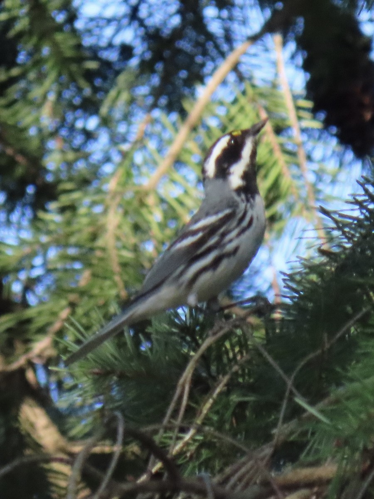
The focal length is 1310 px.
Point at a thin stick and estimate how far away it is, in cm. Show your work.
Pixel: (297, 135)
Edge pixels: (274, 35), (322, 243)
Span in pixels = √((322 − 274)² + (243 − 35)²) = 213 px
True span ≈ 7.9 cm
Depth = focal length × true span ÷ span in pixels = 1310 × 7.9 ÷ 213 = 48.6 cm
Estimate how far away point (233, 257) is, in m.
0.499
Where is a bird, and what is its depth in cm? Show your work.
Pixel: (204, 238)
Edge pixels: (69, 364), (266, 119)
Span in pixels = √((266 − 69)² + (364 − 119)²) = 314 px
True span ≈ 12.2 cm
Depth = focal length × true span ÷ span in pixels = 1310 × 12.2 ÷ 314 = 50.9 cm
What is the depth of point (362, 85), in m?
0.496
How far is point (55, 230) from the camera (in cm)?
46.6
